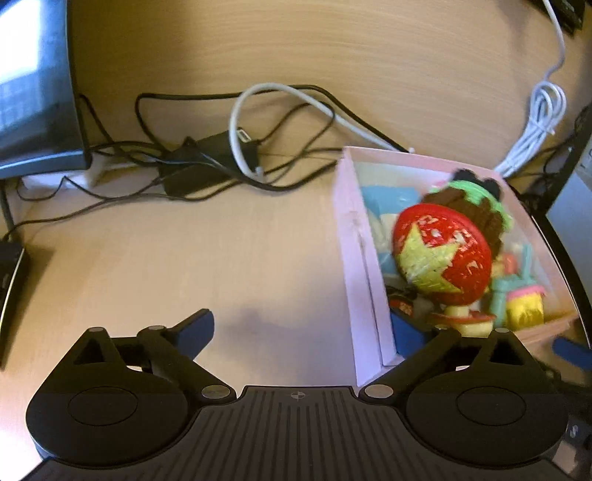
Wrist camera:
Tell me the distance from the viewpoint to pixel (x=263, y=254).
Around 24 centimetres.
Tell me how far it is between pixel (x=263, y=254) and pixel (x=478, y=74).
Around 32 centimetres.
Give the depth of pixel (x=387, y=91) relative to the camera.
Around 27 centimetres.
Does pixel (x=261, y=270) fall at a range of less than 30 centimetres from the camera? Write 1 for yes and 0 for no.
1
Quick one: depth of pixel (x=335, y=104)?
Around 28 centimetres.
